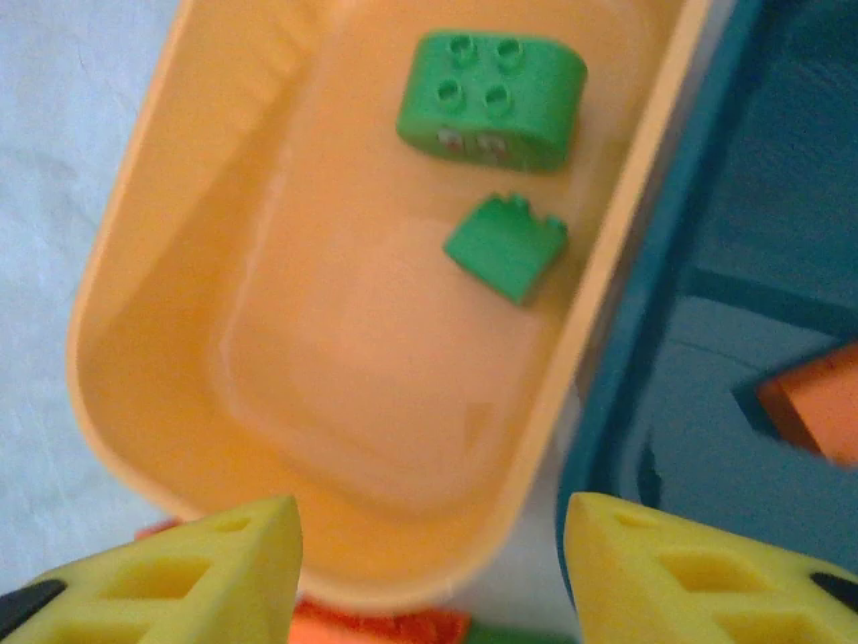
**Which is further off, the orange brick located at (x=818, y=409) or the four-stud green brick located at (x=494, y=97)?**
The four-stud green brick

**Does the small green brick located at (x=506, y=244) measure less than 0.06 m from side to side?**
Yes

